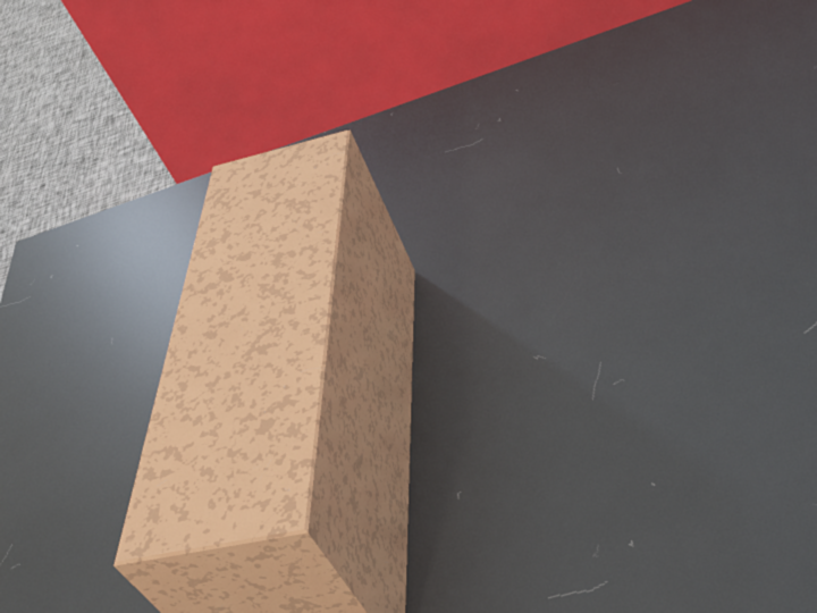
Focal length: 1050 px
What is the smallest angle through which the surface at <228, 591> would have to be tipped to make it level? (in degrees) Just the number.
90
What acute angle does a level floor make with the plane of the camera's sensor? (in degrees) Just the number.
48
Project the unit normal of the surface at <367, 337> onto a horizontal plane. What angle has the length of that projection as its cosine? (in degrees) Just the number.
0
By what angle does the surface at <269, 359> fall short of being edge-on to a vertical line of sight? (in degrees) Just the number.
90
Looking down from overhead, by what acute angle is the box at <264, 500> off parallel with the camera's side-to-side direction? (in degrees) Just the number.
89
